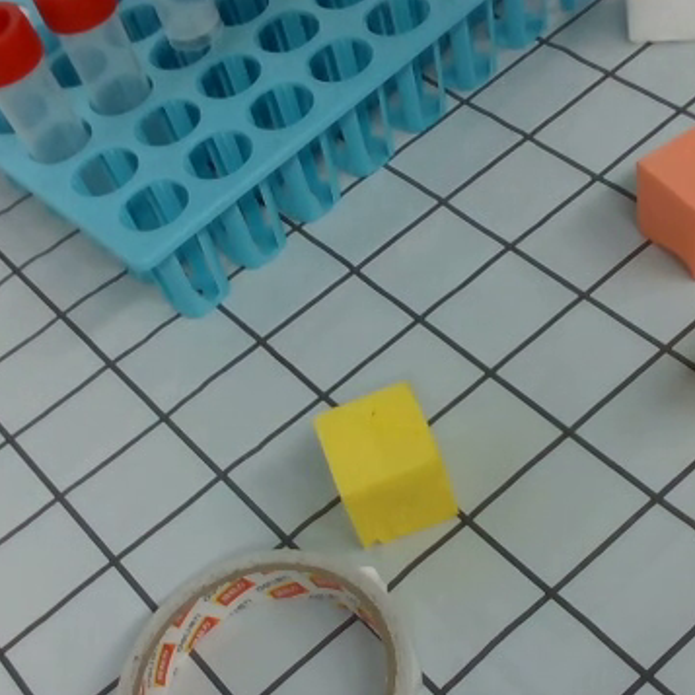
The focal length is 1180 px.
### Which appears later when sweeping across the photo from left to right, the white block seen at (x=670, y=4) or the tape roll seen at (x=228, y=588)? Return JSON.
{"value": "the white block"}

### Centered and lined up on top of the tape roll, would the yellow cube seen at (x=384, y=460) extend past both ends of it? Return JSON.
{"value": "no"}

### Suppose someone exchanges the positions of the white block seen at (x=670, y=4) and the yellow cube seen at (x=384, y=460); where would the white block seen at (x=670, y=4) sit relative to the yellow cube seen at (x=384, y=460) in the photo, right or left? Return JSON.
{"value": "left"}

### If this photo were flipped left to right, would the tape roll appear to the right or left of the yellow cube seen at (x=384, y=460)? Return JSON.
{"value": "right"}

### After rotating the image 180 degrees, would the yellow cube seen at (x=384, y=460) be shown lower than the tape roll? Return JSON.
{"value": "yes"}

